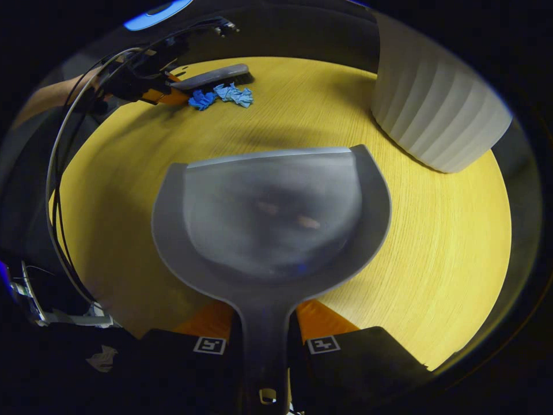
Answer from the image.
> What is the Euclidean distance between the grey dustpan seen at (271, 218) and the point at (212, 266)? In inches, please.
2.8 in
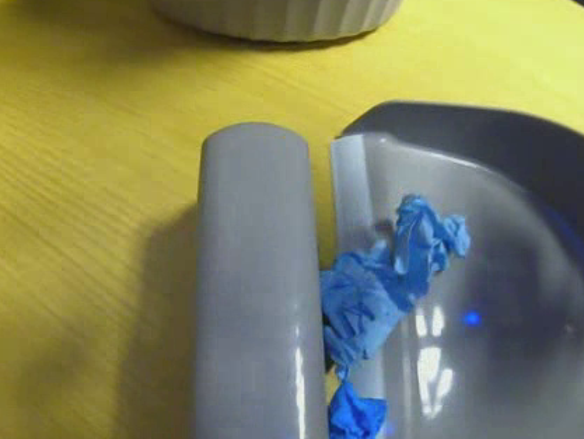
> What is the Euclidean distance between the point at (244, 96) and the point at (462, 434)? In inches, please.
8.3 in
